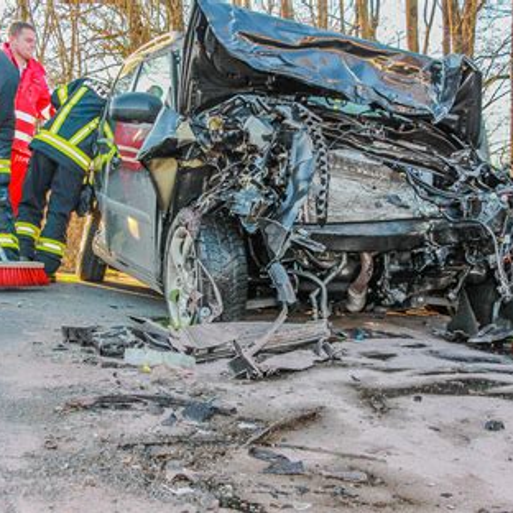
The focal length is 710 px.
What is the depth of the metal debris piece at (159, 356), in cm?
322.5
